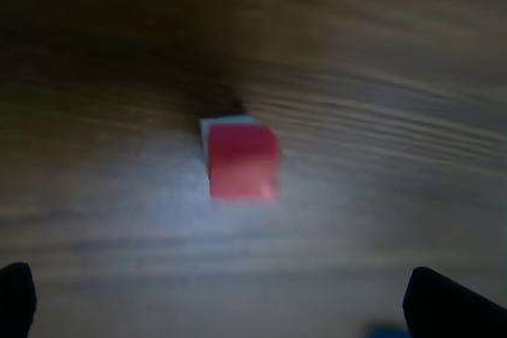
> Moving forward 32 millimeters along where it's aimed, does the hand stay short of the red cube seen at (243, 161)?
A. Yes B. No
A
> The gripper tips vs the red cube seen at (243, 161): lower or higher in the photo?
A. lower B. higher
A
